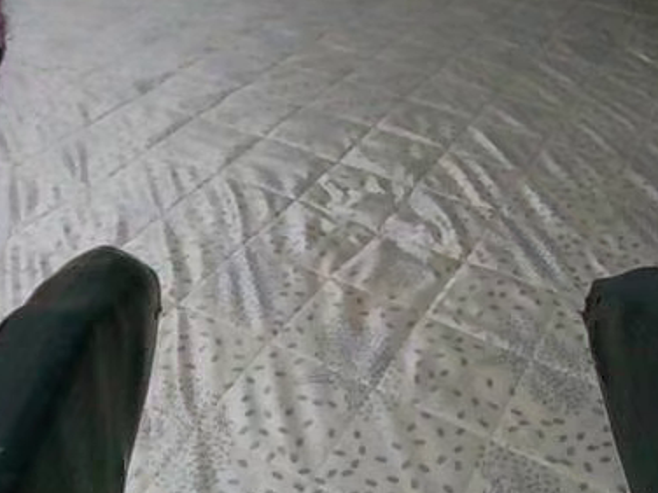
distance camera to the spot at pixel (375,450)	52 centimeters
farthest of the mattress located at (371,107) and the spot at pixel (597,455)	The mattress located at (371,107)
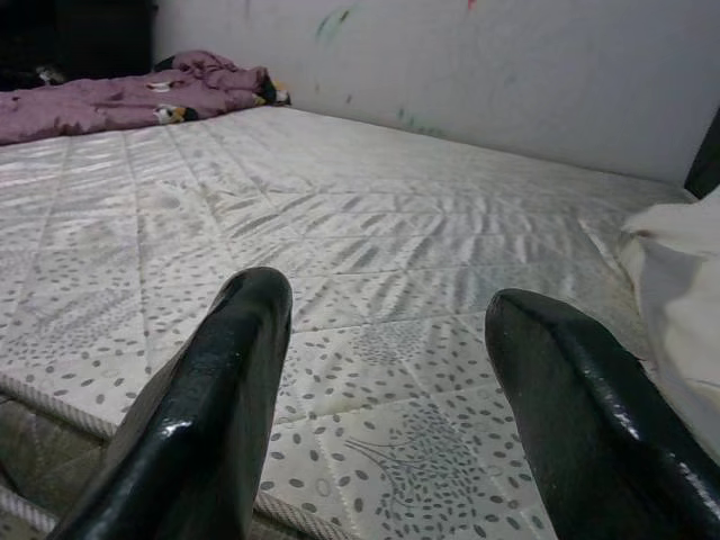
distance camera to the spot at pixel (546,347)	8 centimeters
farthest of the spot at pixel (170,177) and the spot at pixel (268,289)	The spot at pixel (170,177)
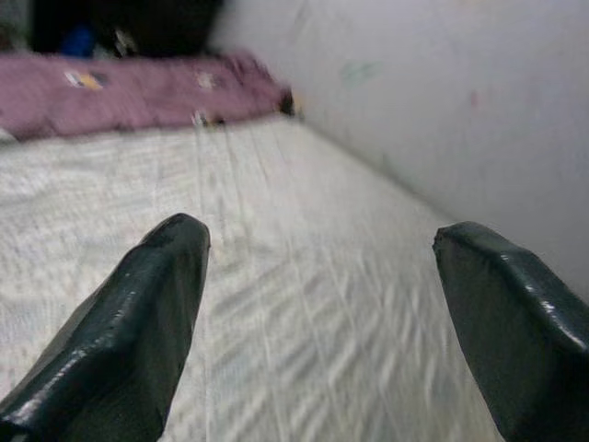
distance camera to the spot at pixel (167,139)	99 centimeters
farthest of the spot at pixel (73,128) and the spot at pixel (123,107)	The spot at pixel (123,107)
